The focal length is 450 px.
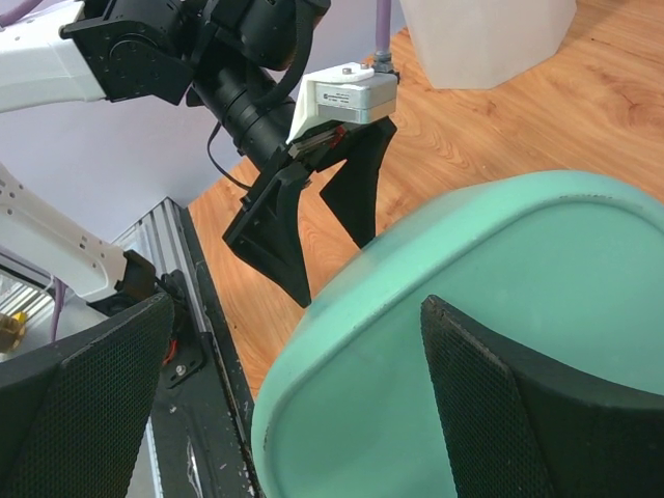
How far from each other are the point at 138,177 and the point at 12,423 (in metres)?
0.837

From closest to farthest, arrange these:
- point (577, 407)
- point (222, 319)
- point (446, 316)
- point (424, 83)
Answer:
point (577, 407) < point (446, 316) < point (222, 319) < point (424, 83)

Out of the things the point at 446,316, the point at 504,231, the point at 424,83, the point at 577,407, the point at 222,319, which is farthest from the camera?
the point at 424,83

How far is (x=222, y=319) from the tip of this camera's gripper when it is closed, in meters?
0.514

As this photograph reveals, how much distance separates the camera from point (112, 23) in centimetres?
28.6

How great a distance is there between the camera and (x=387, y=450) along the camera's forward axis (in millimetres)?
161

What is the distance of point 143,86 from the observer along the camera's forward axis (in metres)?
0.320

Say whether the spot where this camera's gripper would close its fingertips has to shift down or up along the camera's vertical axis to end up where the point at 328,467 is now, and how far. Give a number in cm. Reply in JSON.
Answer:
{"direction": "down", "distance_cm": 6.0}

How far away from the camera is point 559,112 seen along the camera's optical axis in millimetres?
543

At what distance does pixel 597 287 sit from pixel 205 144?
79.2 cm

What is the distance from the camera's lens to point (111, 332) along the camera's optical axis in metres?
0.104

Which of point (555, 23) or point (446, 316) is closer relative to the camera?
point (446, 316)

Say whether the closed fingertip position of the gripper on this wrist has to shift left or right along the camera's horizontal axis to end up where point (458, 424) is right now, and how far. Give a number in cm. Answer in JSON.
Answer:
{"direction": "right", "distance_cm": 4.4}

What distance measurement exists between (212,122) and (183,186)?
0.146 m

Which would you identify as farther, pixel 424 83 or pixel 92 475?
pixel 424 83

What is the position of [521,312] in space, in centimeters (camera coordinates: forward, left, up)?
(14.5, -6.0, -2.0)

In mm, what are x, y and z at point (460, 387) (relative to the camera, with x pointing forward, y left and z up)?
(111, -31, -34)

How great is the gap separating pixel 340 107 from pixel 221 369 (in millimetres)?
427

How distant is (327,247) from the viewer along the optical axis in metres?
0.607

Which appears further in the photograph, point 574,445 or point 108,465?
point 108,465

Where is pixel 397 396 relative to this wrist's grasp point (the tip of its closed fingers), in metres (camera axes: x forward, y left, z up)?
(0.008, -0.035, -0.033)

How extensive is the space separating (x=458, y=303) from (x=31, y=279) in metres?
0.923

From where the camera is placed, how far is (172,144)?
0.810m

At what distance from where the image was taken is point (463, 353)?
11.0 cm

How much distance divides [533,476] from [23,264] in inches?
37.95

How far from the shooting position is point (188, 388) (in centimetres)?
59.3

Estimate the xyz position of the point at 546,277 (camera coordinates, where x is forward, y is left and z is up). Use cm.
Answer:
(14.4, -6.8, -0.9)
